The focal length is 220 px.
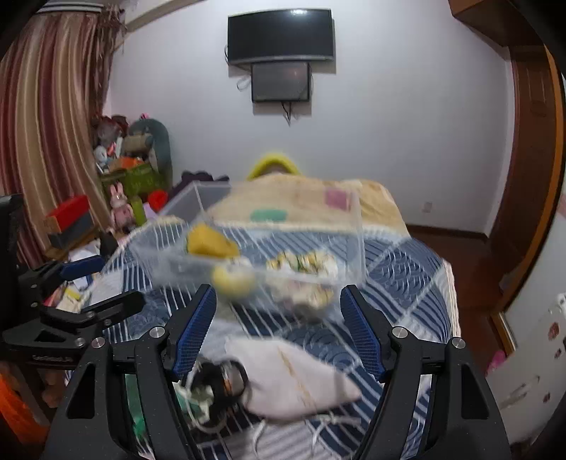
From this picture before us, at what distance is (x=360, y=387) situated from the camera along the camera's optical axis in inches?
5.96

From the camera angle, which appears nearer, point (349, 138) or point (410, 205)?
point (349, 138)

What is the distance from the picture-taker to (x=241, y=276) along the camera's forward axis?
192 millimetres

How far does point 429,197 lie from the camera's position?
4.796ft

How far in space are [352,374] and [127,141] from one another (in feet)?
6.671

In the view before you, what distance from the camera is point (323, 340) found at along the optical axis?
0.195m

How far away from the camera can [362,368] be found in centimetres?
16.7

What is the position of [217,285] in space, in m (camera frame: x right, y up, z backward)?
(-0.061, -0.051, -0.216)

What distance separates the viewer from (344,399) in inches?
5.35

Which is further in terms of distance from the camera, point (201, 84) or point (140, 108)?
point (140, 108)

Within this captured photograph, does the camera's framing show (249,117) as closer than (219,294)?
No

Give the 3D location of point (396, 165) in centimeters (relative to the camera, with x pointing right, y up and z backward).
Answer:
(89.3, 52.1, -139.7)

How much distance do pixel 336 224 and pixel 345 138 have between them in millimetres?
1316

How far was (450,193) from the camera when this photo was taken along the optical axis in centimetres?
139.1

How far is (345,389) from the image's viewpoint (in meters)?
0.140

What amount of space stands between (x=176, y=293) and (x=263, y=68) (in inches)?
58.28

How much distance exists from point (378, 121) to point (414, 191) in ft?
2.058
